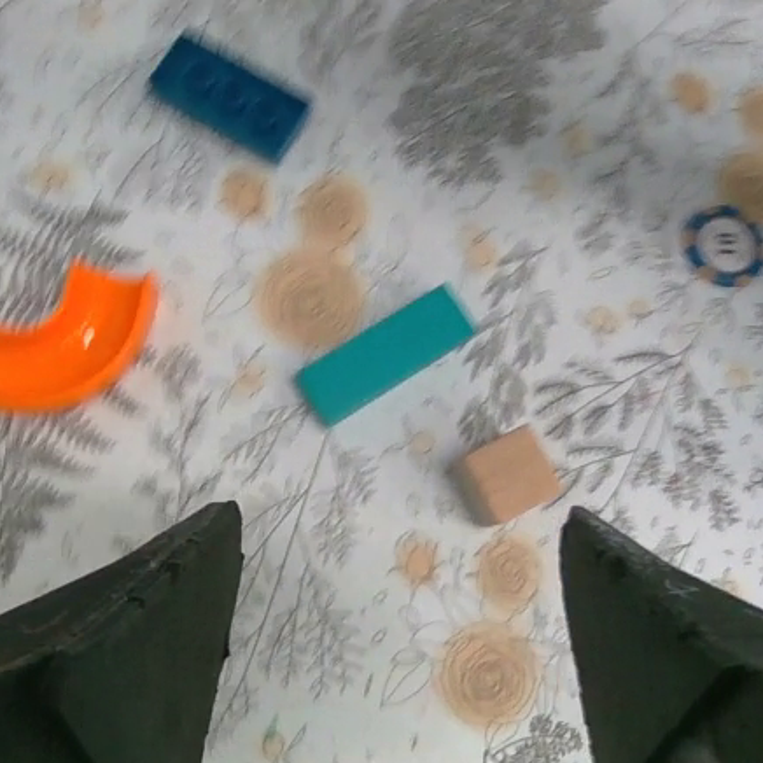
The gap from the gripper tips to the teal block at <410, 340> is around seventeen centimetres.
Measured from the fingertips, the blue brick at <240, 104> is twenty-four centimetres away.
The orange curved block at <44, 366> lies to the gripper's left.
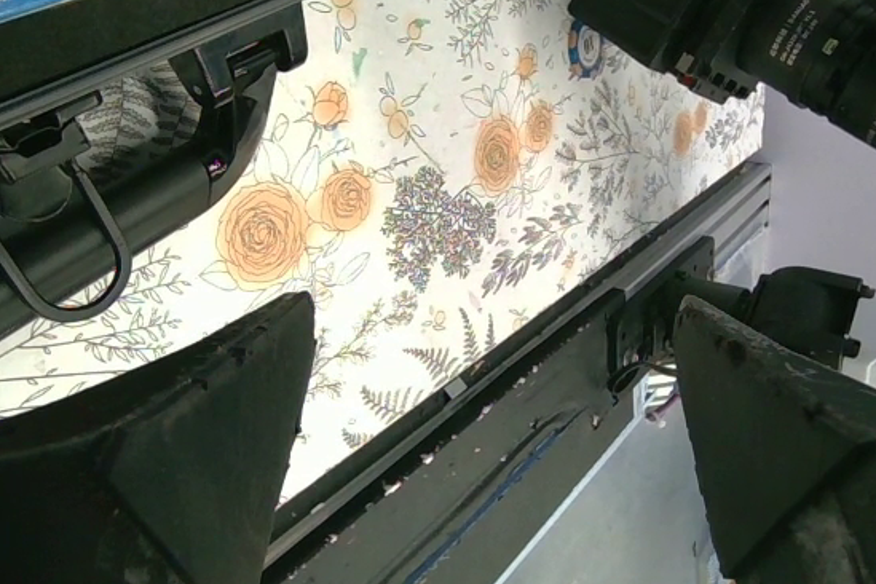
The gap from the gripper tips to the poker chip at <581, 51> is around thirty-one centimetres.
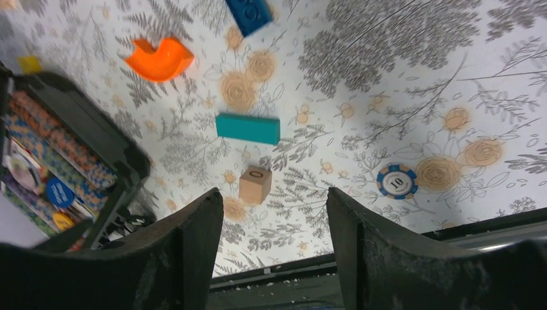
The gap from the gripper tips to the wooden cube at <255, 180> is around eighteen centimetres.
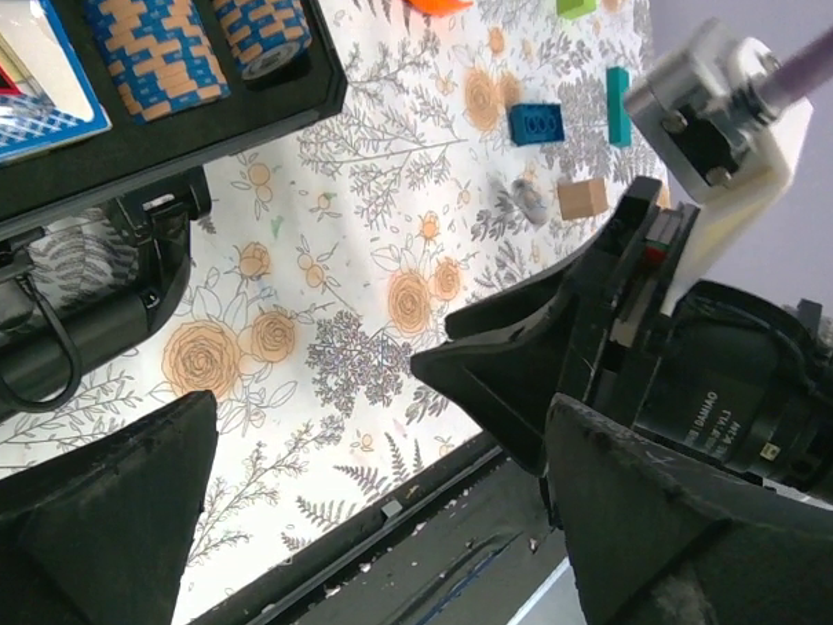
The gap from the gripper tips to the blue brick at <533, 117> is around thirty-nine centimetres.
